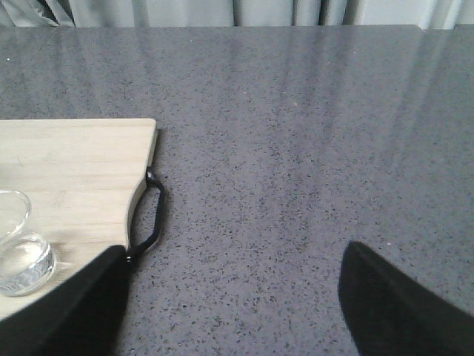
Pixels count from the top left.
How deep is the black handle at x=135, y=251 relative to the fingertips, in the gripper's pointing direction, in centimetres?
15.3 cm
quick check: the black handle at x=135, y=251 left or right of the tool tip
Left
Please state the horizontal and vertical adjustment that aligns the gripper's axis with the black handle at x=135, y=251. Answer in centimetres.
Left: 8.2 cm, then down: 9.3 cm
